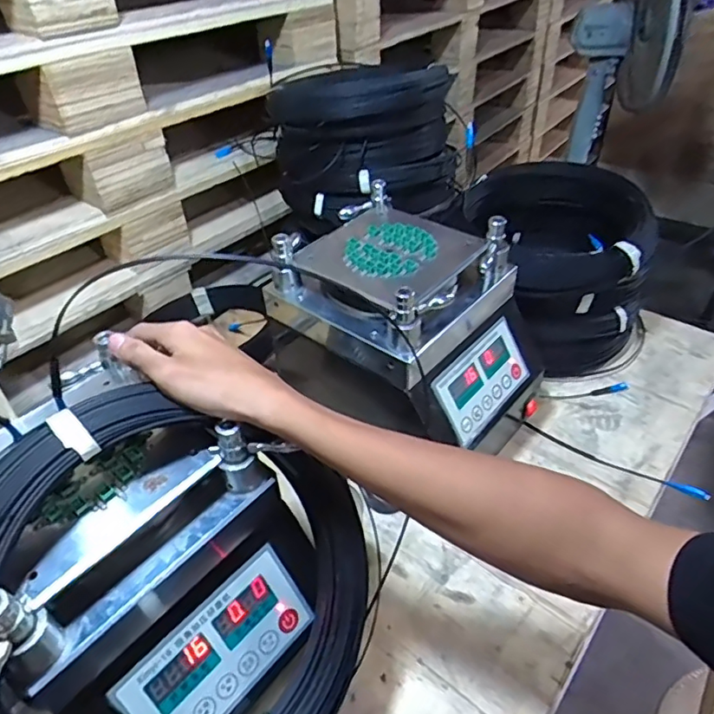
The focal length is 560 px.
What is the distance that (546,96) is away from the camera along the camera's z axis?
202.2 centimetres

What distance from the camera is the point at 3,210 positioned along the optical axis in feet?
2.832

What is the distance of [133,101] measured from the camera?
85.9cm

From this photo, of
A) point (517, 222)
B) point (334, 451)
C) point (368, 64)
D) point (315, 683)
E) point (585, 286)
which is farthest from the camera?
point (368, 64)

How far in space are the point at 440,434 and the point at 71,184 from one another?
73.7 cm

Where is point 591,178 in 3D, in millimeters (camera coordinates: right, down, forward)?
(375, -286, 889)

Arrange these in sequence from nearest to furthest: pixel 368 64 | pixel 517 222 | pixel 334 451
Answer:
1. pixel 334 451
2. pixel 517 222
3. pixel 368 64

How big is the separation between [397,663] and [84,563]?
34.4 cm

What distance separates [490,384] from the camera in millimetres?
667

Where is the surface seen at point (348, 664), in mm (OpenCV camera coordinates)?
(-7, 250, 452)

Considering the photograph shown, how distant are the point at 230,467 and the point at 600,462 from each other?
0.527 metres

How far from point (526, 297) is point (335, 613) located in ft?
1.664

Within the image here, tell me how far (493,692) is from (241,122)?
3.284 feet

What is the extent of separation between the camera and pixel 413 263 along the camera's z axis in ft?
2.038

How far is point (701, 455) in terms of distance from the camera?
176.0 centimetres

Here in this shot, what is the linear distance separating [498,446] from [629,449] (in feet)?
0.583

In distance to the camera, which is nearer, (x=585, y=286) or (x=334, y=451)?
(x=334, y=451)

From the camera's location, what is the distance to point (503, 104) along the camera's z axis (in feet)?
5.927

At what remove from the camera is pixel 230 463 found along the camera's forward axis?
17.06 inches

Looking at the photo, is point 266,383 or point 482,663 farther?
point 482,663

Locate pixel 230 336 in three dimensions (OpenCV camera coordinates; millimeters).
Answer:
(-225, -36, 993)

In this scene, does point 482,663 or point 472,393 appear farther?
point 472,393

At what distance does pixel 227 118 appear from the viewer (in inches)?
41.42
